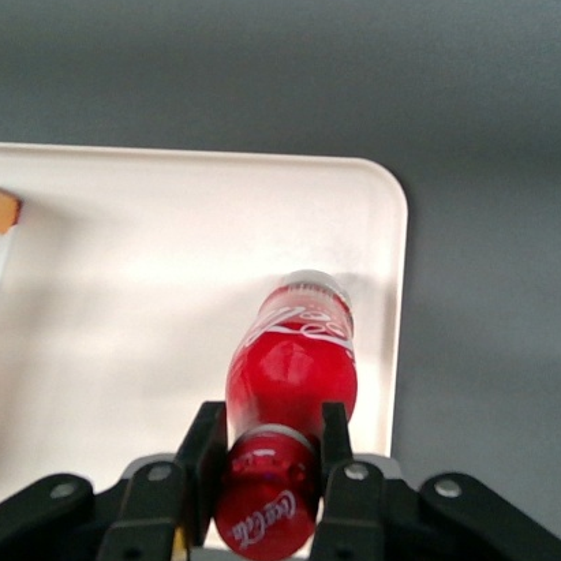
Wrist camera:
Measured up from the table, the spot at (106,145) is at 0.0 inches.
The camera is 13.6 inches above the table.
